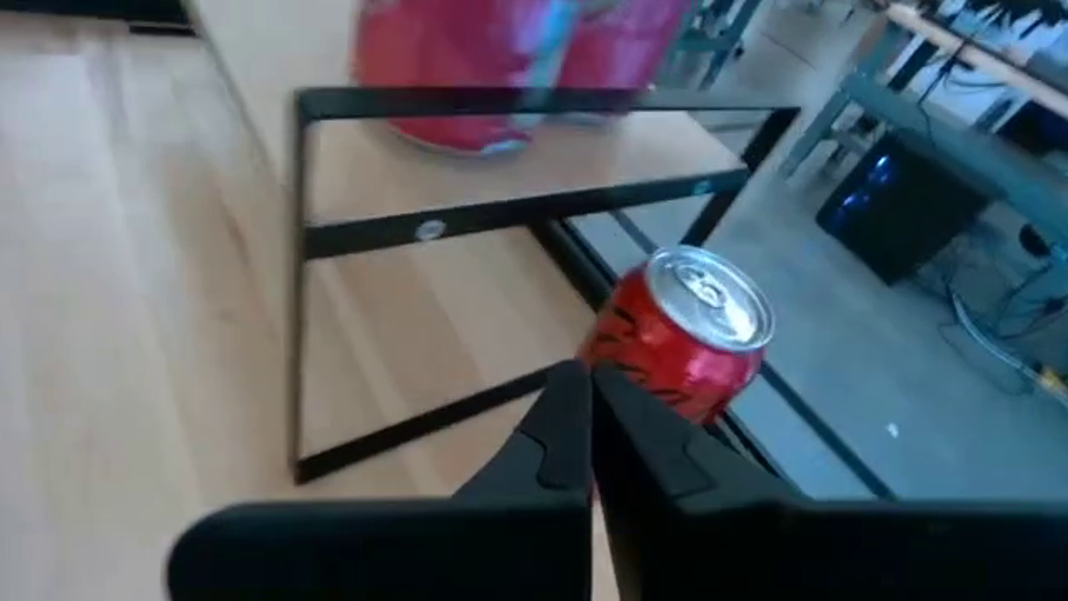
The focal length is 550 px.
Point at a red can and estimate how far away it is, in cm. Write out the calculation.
Location: (685, 341)
Opposite edges: (614, 287), (758, 369)
Size in the image = √((758 - 614)² + (369 - 287)²) = 166 px
Real size ≈ 6.2 cm
Depth = focal length · real size / size in the image = 550 · 6.2 / 166 = 20.5 cm
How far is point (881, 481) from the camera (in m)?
1.562
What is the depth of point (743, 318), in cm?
20.5
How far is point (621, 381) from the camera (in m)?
0.094
